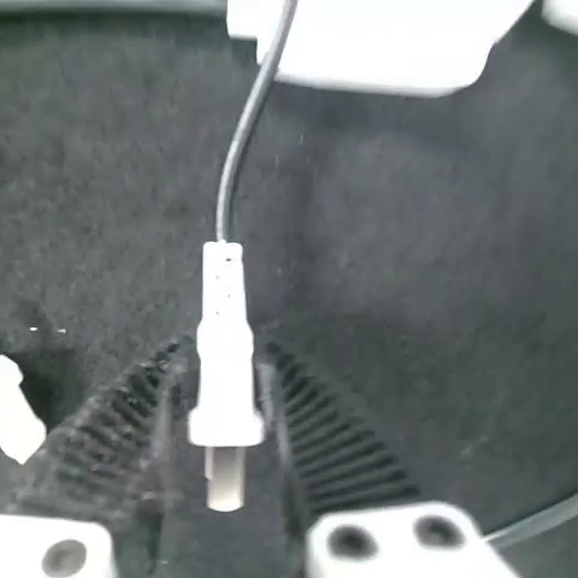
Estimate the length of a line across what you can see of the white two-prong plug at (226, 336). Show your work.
Actual size ≈ 6.1 cm
Edge pixels: (226, 242), (226, 511)
Size in pixels = 511 - 242 = 269 px
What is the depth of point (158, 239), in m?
0.140
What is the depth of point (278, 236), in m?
0.141
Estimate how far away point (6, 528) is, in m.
0.072
